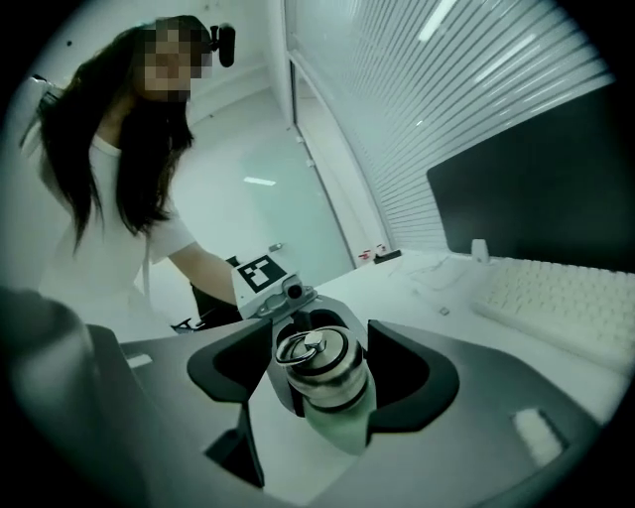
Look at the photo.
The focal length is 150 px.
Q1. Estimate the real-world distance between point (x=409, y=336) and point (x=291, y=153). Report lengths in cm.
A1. Approx. 185.0 cm

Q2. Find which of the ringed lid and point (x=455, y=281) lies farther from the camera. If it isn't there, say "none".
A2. Point (x=455, y=281)

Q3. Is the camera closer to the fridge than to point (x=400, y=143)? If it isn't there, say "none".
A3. none

